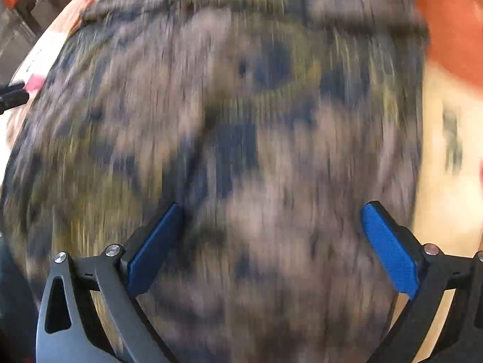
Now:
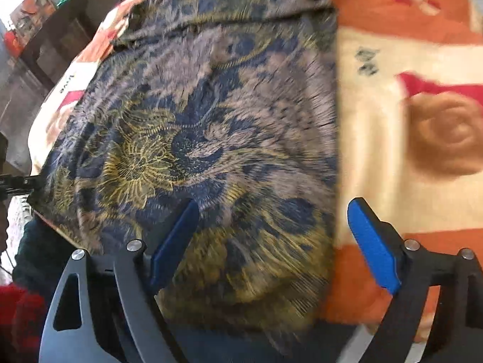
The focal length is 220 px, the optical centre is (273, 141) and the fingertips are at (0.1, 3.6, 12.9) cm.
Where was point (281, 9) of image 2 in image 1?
[342, 5]
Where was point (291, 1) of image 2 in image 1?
out of view
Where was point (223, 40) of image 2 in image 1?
[232, 43]
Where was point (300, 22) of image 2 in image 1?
[373, 43]
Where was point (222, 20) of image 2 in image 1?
[235, 0]
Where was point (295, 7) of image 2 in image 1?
[368, 9]
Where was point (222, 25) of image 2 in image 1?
[233, 9]
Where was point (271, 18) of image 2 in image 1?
[322, 17]
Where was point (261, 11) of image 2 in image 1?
out of view
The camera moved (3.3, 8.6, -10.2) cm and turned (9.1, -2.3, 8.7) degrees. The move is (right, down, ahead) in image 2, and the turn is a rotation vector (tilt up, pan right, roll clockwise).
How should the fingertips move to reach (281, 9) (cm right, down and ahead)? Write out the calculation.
Same point in image 1: (342, 5)
Lens distortion: too large to triangulate
Depth by eye: about 25.4 cm
Right of the camera: about 1.1 cm
Down from the camera: about -17.6 cm
From the fingertips = (right, down, depth) - fingertips = (1.1, -17.6, 25.4) - (0.1, 3.6, 12.9) = (1.0, -21.2, 12.5) cm
Between the fingers? no
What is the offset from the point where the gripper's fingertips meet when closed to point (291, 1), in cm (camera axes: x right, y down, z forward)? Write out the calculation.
Same point in image 1: out of view, so can't triangulate
Depth by eye: about 25.4 cm
Right of the camera: about 2.4 cm
Down from the camera: about -19.0 cm
From the fingertips = (right, down, depth) - fingertips = (2.4, -19.0, 25.4) - (0.1, 3.6, 12.9) = (2.3, -22.6, 12.5) cm
Between the fingers? no
